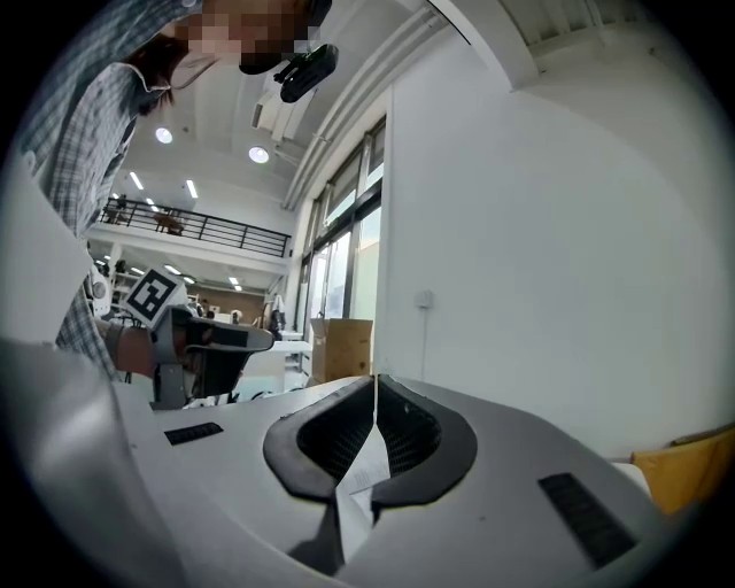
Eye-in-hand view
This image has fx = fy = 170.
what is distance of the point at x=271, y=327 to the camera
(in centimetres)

It's 338.8 cm away.

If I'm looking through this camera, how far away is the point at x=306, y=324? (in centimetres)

Maybe 320.8 cm.

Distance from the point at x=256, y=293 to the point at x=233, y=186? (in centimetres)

Approximately 393.3 cm.

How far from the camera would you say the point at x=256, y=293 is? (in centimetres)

607.5 cm.

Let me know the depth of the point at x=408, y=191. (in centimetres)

Roughly 107.1 cm from the viewpoint.

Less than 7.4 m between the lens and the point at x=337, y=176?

Yes

